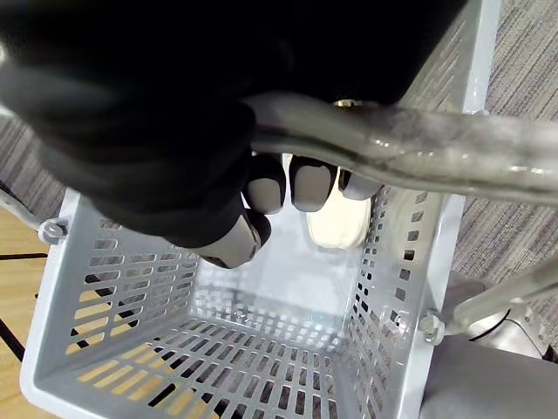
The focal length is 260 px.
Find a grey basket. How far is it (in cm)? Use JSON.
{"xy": [146, 331], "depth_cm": 28.9}
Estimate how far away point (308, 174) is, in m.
0.096
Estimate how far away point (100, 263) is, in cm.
22.6
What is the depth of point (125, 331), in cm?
27.5
